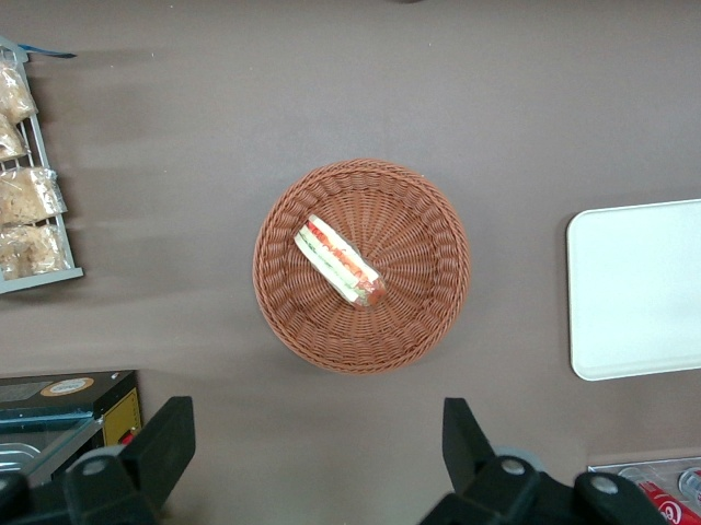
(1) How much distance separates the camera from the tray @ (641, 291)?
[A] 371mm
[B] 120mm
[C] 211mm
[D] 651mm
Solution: D
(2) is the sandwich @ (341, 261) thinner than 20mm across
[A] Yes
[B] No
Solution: B
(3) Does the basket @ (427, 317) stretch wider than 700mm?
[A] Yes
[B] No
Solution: B
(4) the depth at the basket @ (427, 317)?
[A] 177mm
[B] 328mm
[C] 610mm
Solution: C
